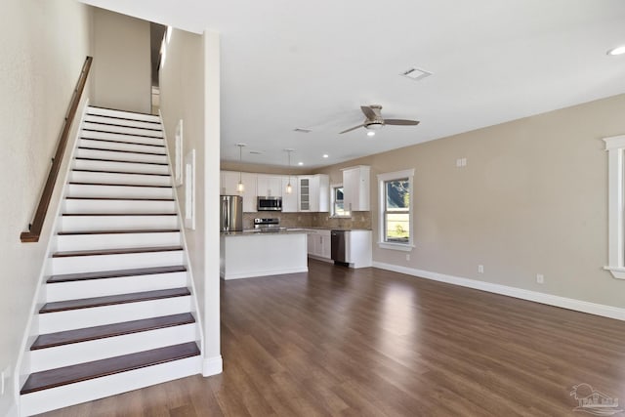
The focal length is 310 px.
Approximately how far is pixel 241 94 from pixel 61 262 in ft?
8.30

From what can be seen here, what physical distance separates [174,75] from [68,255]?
8.52 ft

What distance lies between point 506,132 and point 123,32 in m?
7.72

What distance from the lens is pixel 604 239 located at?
12.4 feet

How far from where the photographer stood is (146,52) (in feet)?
22.5

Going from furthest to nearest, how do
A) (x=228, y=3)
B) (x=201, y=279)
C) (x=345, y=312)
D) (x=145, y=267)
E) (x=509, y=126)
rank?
(x=509, y=126) > (x=345, y=312) > (x=145, y=267) > (x=201, y=279) > (x=228, y=3)

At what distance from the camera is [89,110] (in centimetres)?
512

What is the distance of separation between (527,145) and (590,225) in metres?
1.33

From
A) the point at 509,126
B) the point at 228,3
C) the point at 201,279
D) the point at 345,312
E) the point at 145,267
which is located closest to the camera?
the point at 228,3

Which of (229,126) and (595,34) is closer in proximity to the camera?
(595,34)

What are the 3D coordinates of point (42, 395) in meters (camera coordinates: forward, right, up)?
(1.93, -1.68, -1.16)

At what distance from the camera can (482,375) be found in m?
2.39

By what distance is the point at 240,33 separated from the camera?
250 cm

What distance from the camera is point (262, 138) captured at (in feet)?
19.2

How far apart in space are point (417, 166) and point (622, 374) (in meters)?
4.40

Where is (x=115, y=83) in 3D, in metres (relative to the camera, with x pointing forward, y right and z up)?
(6.51, -4.14, 2.63)

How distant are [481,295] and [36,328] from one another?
5261 millimetres

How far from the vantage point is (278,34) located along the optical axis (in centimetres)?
250

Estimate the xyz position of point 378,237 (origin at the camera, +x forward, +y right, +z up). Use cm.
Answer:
(716, 152, -68)

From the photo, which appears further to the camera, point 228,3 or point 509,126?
point 509,126

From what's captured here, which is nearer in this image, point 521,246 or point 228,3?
point 228,3

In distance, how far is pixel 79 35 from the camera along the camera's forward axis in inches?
172

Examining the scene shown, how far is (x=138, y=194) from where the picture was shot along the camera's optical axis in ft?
12.8
